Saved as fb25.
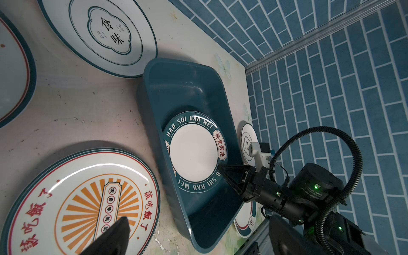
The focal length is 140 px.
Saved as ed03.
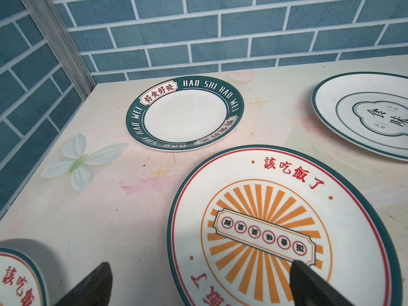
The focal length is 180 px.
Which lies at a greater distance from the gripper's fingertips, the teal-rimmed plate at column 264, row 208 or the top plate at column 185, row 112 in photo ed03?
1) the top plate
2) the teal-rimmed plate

1)

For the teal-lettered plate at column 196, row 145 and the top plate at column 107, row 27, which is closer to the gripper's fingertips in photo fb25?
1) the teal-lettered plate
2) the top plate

1)

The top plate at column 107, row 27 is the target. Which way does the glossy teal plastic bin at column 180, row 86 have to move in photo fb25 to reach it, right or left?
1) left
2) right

1)

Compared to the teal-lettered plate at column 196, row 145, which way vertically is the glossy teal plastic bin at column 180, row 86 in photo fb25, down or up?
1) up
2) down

1)

